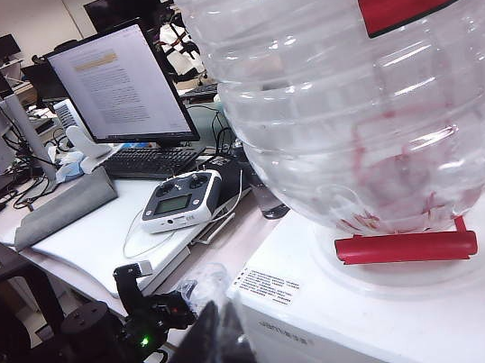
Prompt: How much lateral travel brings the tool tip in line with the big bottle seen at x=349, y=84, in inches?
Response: It's 2.5 inches to the right.

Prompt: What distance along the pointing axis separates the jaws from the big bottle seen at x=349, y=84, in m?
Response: Close to 0.171 meters.

